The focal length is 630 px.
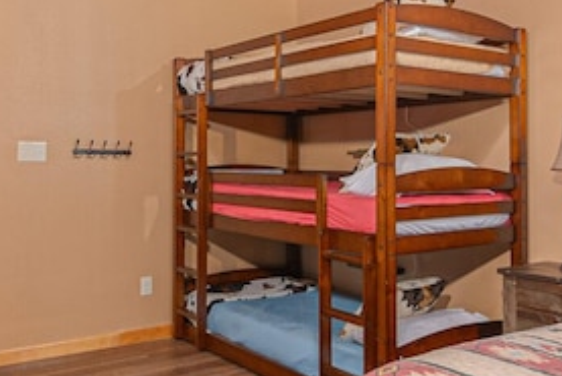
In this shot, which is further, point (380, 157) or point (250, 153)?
point (250, 153)

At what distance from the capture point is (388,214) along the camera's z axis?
2.68 m

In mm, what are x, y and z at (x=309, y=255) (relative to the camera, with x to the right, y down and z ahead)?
(203, 492, 4683)

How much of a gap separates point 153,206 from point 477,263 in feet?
6.74

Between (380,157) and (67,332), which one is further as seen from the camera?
(67,332)

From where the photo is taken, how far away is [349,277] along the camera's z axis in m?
4.40

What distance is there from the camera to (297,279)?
462cm

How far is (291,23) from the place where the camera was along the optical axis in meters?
4.82

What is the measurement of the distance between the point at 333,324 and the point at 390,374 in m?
2.07

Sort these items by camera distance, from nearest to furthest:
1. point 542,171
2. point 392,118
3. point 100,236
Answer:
1. point 392,118
2. point 542,171
3. point 100,236

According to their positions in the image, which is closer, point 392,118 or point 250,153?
point 392,118

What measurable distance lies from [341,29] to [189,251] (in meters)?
1.96

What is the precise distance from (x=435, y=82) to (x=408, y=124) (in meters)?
1.15

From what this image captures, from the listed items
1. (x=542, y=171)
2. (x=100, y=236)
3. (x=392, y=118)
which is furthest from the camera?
(x=100, y=236)

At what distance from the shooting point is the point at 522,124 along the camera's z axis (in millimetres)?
3298

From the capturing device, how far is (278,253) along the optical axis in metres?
4.70

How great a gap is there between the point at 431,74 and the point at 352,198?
655mm

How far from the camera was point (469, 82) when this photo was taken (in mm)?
3021

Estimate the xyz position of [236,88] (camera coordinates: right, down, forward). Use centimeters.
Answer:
(-26, -57, 357)

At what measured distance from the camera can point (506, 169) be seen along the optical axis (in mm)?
3429

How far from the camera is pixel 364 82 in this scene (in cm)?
273

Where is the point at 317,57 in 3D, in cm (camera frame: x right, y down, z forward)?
(17, -62, 298)

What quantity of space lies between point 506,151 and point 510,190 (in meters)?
0.25
